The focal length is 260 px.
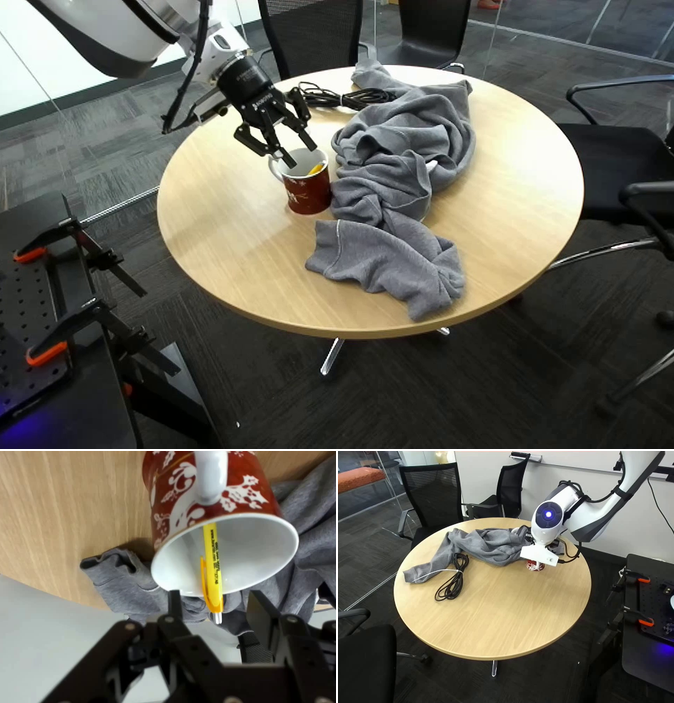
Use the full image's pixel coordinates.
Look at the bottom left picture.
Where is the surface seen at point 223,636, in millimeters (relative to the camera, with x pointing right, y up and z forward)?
(303, -324, 1403)

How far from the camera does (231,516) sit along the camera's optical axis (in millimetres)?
116

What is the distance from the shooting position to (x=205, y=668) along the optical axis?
0.09 meters

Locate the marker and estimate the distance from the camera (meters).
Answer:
[213, 563], 0.168 meters

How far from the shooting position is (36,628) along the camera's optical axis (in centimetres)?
124.2

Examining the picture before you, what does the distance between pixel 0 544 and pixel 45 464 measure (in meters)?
0.12

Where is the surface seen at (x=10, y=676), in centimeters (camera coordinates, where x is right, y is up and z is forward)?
(-69.0, -43.7, 112.5)

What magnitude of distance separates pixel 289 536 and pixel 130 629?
0.10m

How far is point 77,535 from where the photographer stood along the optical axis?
0.837 ft

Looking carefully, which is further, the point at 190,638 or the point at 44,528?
the point at 44,528

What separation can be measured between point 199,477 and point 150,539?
166 millimetres

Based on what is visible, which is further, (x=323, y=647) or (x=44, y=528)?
(x=44, y=528)

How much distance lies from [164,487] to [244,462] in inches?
1.75

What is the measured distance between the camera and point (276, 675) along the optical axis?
0.299ft

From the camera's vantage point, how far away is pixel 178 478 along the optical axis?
0.14 meters

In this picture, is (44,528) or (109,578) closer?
(44,528)

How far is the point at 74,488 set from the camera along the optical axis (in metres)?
0.20

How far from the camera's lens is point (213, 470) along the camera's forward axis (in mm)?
100
